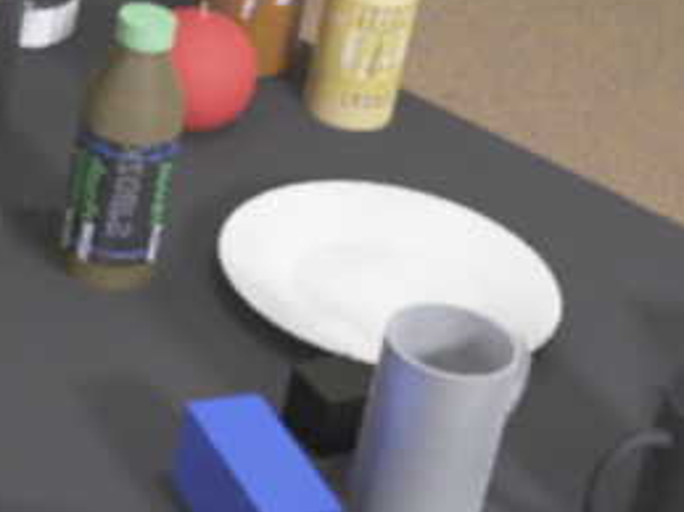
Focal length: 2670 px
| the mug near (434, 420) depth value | 129 cm |
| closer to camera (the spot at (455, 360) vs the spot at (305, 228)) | the spot at (455, 360) |
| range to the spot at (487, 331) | 133 cm |
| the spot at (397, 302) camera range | 151 cm |
